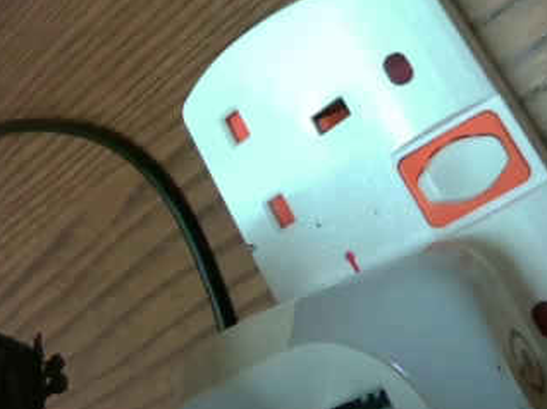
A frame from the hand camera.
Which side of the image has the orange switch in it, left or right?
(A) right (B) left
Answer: (A)
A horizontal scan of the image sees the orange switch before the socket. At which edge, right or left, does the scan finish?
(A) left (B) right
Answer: (A)
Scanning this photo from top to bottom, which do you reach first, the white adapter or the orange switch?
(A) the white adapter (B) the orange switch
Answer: (B)
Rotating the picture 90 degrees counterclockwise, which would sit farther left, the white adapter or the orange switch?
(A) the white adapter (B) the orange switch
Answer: (B)
